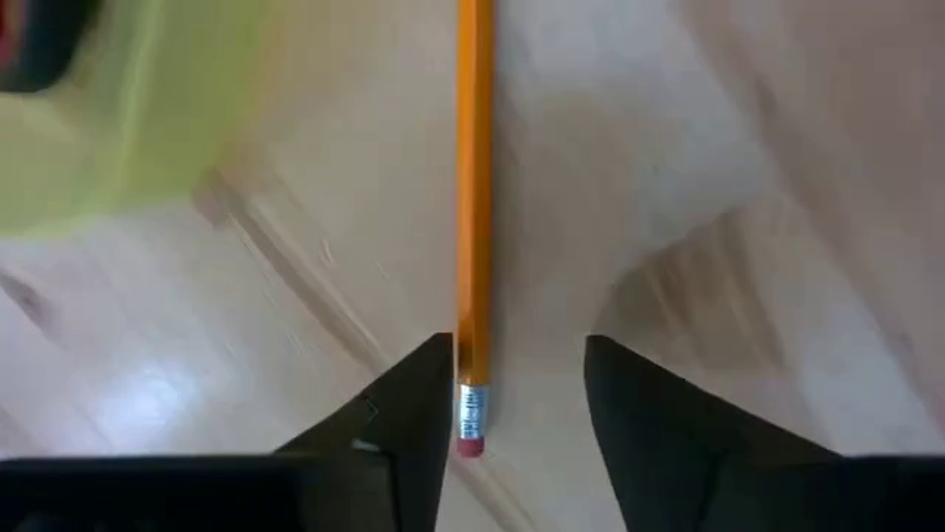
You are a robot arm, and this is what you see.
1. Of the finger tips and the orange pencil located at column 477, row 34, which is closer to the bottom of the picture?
The finger tips.
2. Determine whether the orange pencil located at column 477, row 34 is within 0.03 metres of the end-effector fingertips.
No.
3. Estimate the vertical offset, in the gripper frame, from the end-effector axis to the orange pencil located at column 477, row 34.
Up by 0.068 metres.
